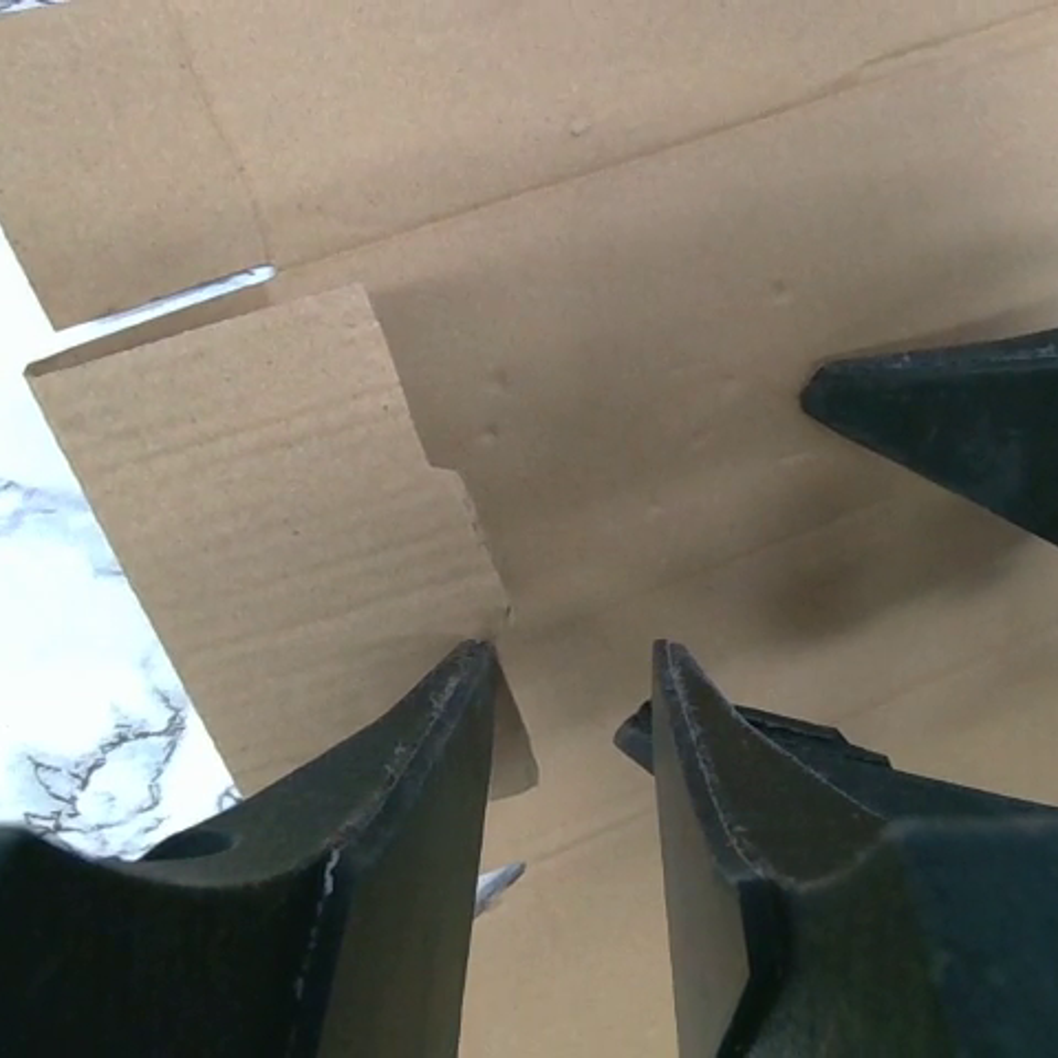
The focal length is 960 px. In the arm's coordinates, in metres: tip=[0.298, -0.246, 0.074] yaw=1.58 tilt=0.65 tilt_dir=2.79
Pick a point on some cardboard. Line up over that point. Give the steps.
Cardboard: pixel (651, 199)
Spot straight below the gripper: (506, 556)
Offset right in the picture ≈ 0.031 m
Offset up in the picture ≈ 0.072 m
Picture right, in the arm's axes = (cos(yaw), sin(yaw)) = (cos(1.58), sin(1.58)) = (-0.009, 1.000)
Picture up, in the arm's axes = (-sin(yaw), cos(yaw)) = (-1.000, -0.009)
Move = offset right × picture right + offset up × picture up = 0.031 × (-0.009, 1.000) + 0.072 × (-1.000, -0.009) = (-0.072, 0.030) m
Goal = tip + move = (0.298, -0.246) + (-0.072, 0.030) = (0.226, -0.216) m
Distance to move = √((-0.072)² + 0.030²) = 0.078 m
Lined up before moving (within 0.02 m)? 0.078 ≥ 0.02, so no
